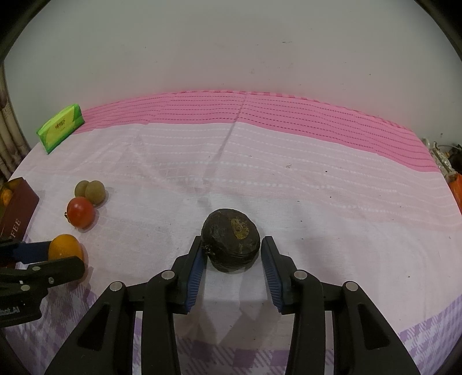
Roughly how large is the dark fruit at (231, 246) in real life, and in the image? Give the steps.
Real size: about 4.0 cm
Opposite edges: (222, 208), (238, 269)
Size in the image = sqrt((238 - 222)^2 + (269 - 208)^2) = 63 px
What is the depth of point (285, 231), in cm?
13.1
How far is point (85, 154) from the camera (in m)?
0.213
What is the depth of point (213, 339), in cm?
8.3
